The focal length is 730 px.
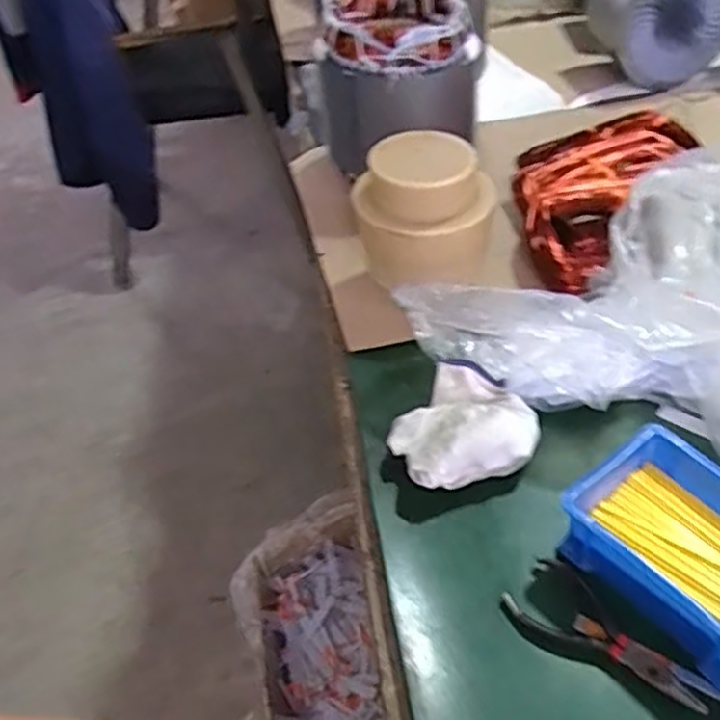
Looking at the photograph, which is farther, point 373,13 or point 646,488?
point 373,13

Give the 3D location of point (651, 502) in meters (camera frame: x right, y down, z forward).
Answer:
(0.189, 0.092, 0.448)

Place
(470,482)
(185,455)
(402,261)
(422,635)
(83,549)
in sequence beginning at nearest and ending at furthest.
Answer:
(422,635)
(470,482)
(402,261)
(83,549)
(185,455)

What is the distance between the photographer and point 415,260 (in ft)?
2.004

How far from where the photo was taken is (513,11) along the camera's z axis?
46.92 inches

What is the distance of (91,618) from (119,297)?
104.5 centimetres

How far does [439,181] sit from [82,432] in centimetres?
143.1

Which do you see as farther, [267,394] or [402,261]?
[267,394]

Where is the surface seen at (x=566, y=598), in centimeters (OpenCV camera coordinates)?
(12.9, 14.9, 43.4)

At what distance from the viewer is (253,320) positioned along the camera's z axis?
6.718ft

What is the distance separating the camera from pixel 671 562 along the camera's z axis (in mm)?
420

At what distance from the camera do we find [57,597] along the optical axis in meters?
1.457

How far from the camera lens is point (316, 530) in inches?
44.92

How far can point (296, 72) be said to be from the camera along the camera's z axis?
109.8cm

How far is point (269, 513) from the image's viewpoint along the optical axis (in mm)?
1505

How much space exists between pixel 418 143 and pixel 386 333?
0.162 meters

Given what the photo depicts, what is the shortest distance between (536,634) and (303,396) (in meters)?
1.364

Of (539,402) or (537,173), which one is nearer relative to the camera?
(539,402)

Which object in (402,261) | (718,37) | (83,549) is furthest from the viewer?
(83,549)

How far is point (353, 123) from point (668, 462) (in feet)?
1.620

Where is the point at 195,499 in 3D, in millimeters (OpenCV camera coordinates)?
(-339, 296, 1572)

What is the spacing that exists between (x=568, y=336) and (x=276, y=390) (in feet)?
4.411

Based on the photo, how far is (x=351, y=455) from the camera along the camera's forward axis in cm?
55.4
